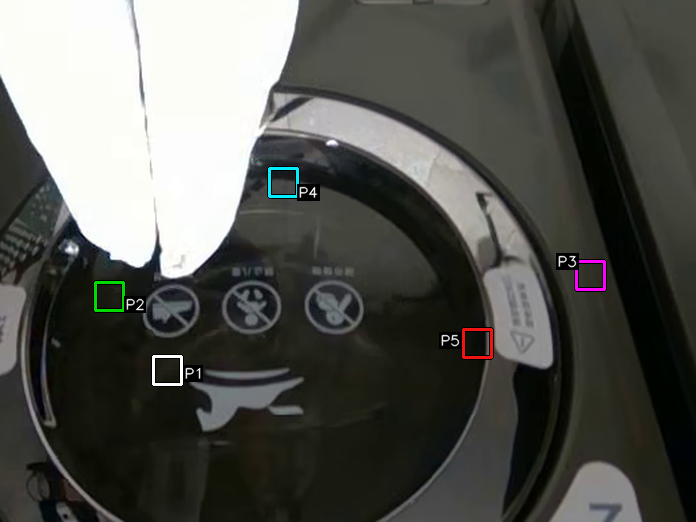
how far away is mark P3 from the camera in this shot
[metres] Approximately 0.839 m.
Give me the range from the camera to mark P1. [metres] Approximately 0.770 m.
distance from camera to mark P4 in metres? Approximately 0.885 m.
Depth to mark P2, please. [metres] Approximately 0.808 m.
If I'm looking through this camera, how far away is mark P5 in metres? Approximately 0.784 m.
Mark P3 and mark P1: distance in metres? Approximately 0.391 m.
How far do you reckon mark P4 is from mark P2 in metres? Approximately 0.207 m.
